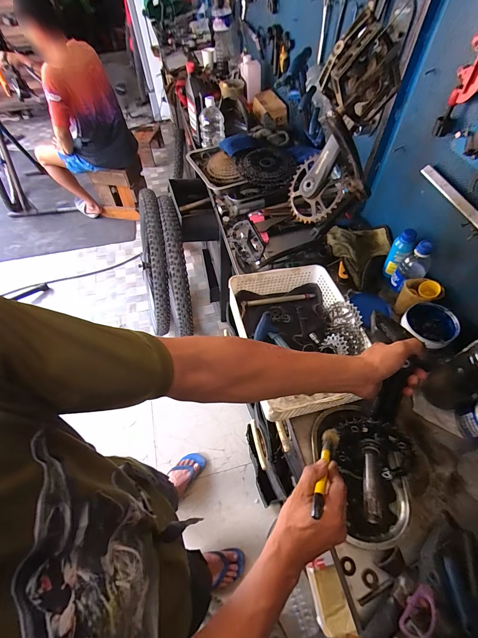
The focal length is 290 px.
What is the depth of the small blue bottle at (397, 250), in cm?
72.4
